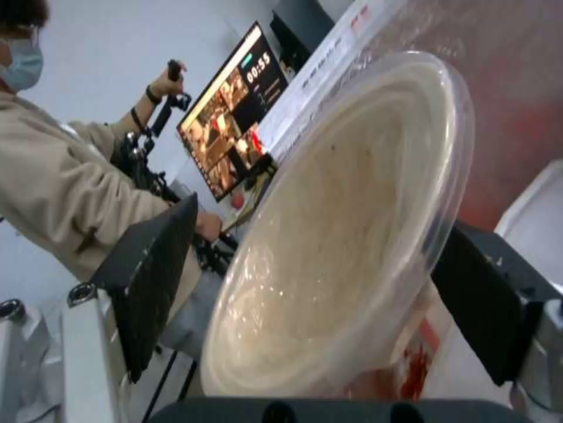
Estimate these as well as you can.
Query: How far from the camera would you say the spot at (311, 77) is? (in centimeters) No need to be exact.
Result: 32
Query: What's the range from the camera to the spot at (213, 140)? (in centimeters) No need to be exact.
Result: 136
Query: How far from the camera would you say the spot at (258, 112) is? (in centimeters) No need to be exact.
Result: 122
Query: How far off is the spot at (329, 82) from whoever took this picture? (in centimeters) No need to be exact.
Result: 31
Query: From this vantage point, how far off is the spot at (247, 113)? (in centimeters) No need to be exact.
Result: 124
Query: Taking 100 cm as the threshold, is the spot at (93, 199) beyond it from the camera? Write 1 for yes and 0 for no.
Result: 0
